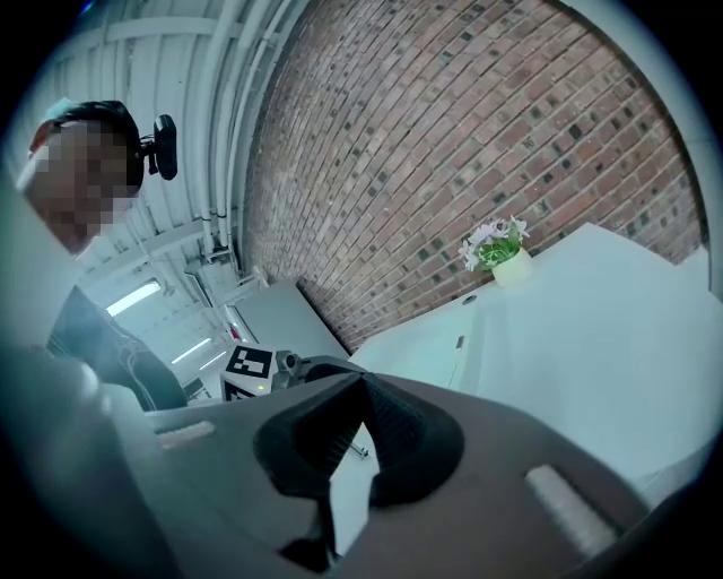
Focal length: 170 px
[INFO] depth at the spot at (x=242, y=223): 174 centimetres.
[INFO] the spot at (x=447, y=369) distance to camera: 35 centimetres.
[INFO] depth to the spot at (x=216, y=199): 121 centimetres.
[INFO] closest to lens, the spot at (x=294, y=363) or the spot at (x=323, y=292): The spot at (x=294, y=363).
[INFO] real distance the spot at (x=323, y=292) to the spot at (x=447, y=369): 105 centimetres.
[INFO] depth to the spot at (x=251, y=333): 102 centimetres.
